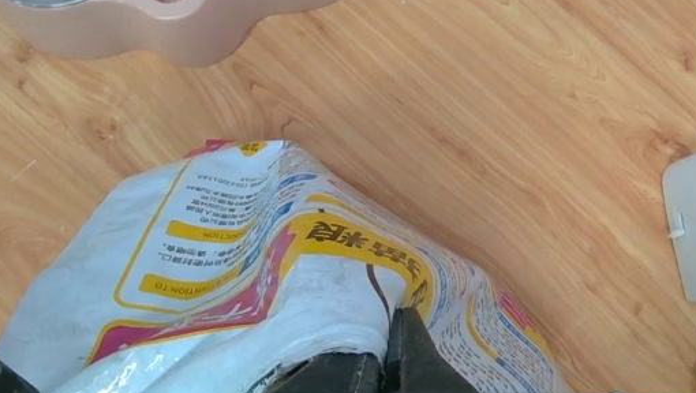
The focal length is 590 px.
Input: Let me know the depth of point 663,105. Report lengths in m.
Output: About 0.429 meters
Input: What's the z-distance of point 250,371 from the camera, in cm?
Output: About 12.6 centimeters
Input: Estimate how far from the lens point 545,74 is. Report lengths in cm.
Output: About 44.2 centimeters
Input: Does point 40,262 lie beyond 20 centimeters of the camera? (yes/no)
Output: Yes
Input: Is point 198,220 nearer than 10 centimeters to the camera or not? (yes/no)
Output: No
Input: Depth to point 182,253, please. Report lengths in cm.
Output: About 21.6 centimeters
